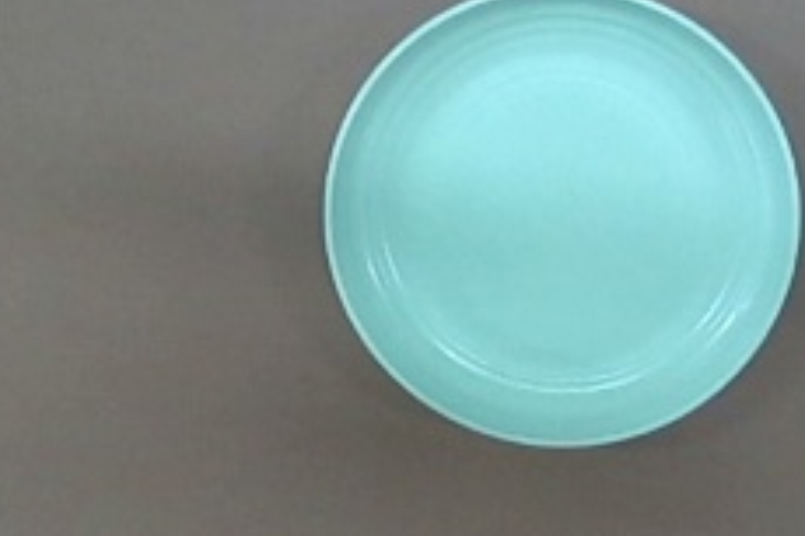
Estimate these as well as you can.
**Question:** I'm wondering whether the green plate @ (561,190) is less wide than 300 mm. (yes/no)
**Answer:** yes

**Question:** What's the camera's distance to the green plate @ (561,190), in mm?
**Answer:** 584 mm

